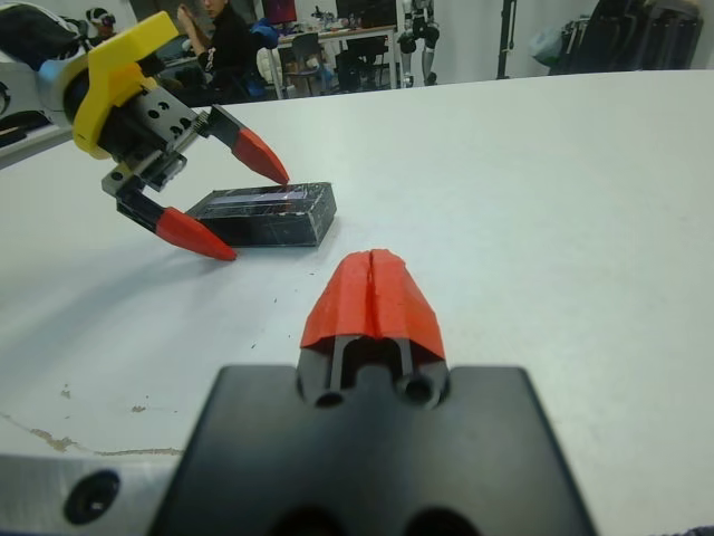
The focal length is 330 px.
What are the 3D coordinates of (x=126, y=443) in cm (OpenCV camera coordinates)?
(-10.5, 6.7, 14.4)

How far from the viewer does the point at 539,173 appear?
0.299m

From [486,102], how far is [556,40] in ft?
8.948

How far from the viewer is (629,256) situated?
0.657ft

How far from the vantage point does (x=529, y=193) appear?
273 mm

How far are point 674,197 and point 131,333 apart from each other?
0.387 m

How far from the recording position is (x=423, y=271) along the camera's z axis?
211 millimetres

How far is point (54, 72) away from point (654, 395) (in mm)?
356

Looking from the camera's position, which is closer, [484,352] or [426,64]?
[484,352]

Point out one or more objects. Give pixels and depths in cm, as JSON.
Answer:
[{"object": "person", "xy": [230, 44], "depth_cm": 240.1}]

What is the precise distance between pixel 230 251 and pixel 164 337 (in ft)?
0.258

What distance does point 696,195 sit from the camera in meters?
0.243

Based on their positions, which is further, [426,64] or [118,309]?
[426,64]

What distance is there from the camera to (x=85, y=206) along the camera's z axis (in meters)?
0.368

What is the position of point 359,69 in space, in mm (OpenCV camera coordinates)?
(-81, -2236, 3385)

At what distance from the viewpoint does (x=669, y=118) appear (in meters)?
0.367

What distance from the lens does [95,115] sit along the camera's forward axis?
194 millimetres

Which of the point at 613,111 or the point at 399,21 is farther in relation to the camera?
the point at 399,21
